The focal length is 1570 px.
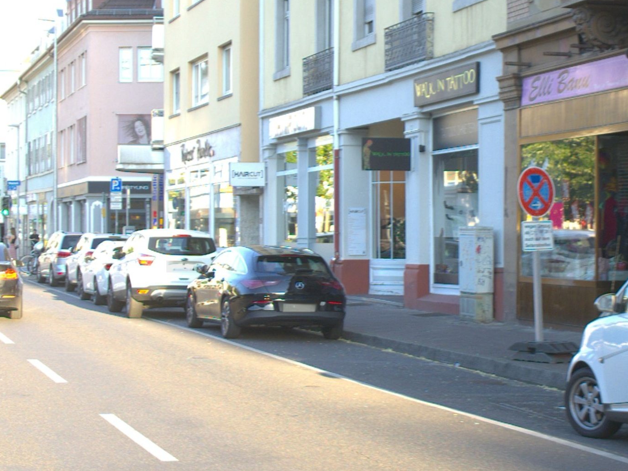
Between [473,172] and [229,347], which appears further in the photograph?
[473,172]

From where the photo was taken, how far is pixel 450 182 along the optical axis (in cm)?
2891

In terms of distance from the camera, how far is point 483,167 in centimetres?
3071

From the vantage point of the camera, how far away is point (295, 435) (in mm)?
12673

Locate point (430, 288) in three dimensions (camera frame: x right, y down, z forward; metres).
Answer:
(2.14, 0.96, 28.79)

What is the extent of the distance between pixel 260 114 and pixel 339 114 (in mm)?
8074

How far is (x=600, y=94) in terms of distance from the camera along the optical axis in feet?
72.0

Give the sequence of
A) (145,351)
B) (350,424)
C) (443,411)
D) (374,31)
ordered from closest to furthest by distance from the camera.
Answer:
1. (350,424)
2. (443,411)
3. (145,351)
4. (374,31)

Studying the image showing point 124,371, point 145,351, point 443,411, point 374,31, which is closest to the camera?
point 443,411

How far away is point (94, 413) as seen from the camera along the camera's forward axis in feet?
44.5

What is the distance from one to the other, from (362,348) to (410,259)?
10.6 metres

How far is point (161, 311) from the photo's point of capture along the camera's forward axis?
28808 mm

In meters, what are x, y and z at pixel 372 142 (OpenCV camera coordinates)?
(1.25, -1.95, 33.44)

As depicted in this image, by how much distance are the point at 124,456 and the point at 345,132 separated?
924 inches

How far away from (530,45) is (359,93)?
9427 mm

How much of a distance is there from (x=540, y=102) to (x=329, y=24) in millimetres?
12330

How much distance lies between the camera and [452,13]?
27849mm

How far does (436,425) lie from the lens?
13.4 metres

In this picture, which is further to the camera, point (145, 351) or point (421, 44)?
point (421, 44)

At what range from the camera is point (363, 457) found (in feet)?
36.9

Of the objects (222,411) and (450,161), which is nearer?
(222,411)

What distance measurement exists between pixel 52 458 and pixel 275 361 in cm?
901

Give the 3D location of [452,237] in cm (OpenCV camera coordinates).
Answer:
(254, 5, 2887)
